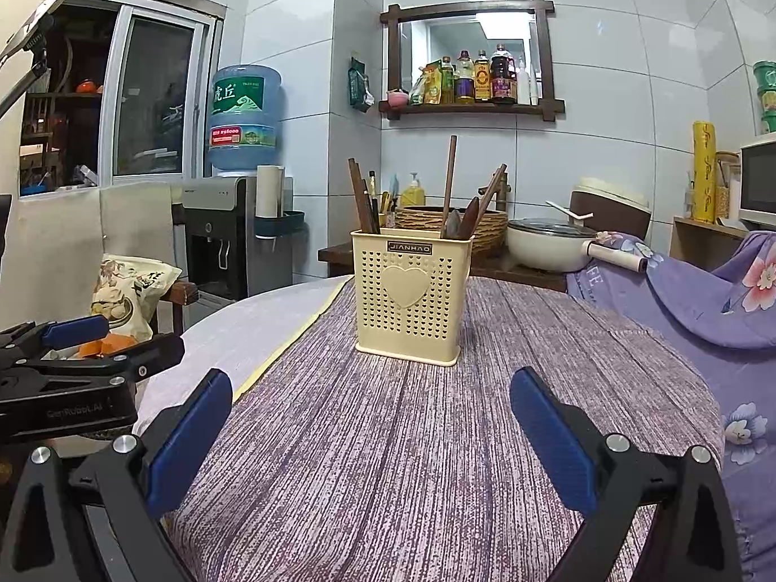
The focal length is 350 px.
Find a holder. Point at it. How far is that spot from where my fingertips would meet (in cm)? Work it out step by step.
Where the fingertips would meet: at (372, 364), depth ≈ 12.9 cm
Holder: at (411, 295), depth ≈ 40.4 cm
Forward = object depth - fingertip depth = 40.4 - 12.9 = 27.5 cm
Right of the fingertips ≈ 4.8 cm
Down from the fingertips ≈ -0.6 cm
Straight-line distance = √(forward² + right² + down²) = √(27.5² + 4.8² + (-0.6)²) = 27.9 cm
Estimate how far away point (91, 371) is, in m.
0.110
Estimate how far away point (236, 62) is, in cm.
126.4
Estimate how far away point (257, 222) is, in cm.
107.4
